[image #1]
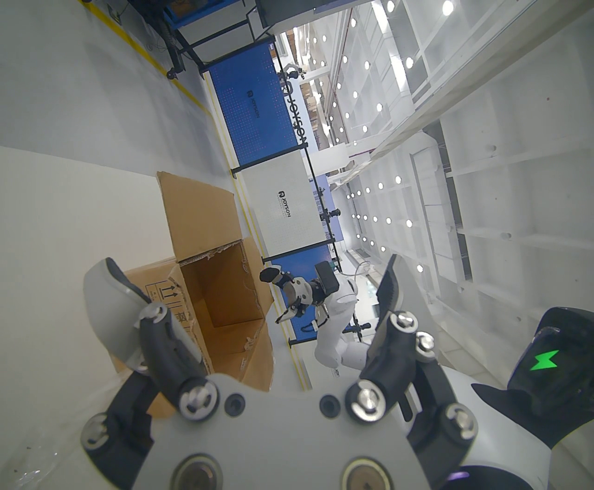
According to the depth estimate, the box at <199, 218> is 0.36 m from the camera.
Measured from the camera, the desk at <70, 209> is 0.32 m away.
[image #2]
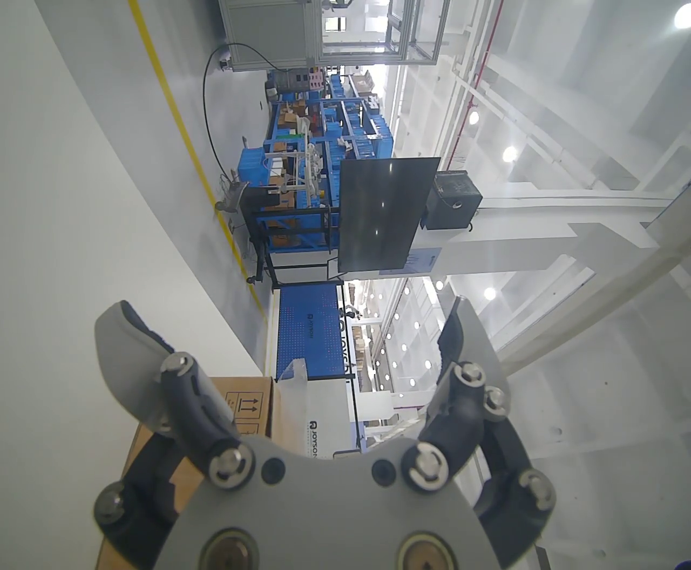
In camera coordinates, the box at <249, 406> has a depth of 0.30 m.
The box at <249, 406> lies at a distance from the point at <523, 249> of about 4.33 m.
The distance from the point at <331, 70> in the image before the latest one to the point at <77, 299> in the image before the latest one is 7.85 m.
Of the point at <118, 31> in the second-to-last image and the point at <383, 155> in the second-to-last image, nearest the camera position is the point at <118, 31> in the second-to-last image.
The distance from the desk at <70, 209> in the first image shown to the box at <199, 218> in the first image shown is 0.20 m.
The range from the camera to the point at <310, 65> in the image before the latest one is 6.09 m.
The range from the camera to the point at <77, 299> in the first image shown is 0.30 m.
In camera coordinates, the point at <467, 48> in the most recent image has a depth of 4.12 m.
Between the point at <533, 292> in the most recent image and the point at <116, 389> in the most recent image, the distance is 5.40 m.
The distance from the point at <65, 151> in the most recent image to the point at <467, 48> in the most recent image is 6.16 m.
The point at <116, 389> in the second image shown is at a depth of 0.07 m.
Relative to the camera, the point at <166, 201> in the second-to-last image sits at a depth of 0.29 m.
